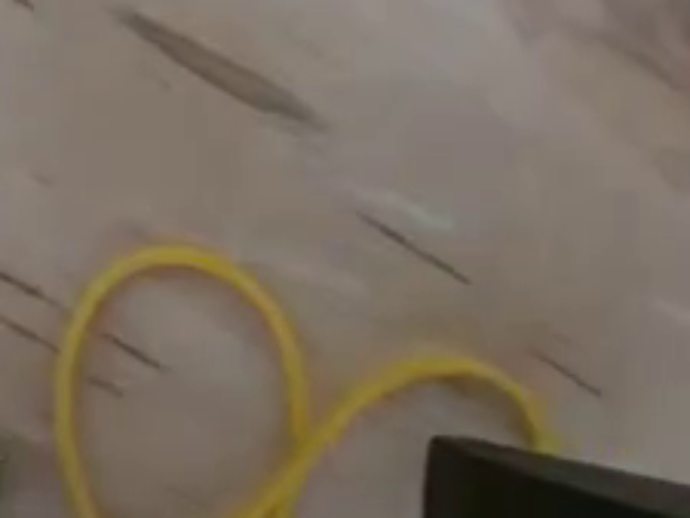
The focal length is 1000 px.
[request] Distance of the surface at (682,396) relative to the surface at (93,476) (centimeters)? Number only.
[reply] 6.5
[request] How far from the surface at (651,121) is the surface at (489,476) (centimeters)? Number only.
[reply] 4.1
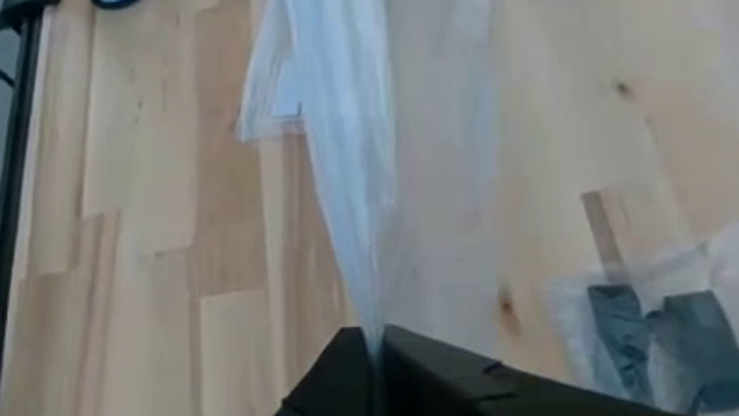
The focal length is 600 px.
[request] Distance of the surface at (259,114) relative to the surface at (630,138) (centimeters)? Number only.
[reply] 22.2
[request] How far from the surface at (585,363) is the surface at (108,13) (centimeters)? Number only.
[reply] 42.8
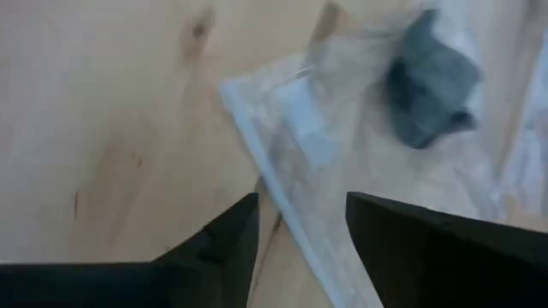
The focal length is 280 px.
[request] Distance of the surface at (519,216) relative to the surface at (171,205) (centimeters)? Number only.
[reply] 27.3
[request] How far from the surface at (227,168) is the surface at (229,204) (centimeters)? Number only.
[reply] 1.6
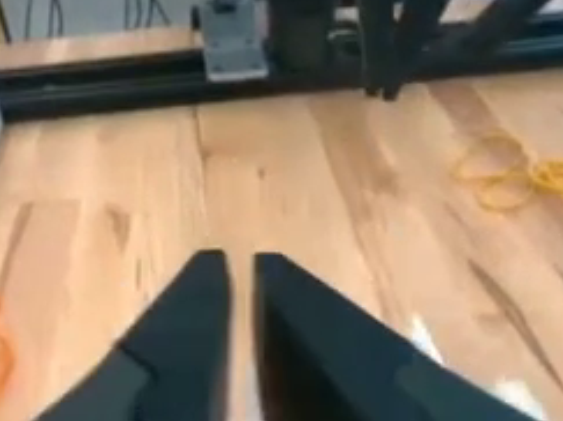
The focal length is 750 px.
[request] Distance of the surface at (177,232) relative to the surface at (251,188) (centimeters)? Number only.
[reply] 6.6
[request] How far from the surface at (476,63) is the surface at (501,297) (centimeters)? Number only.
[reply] 27.2
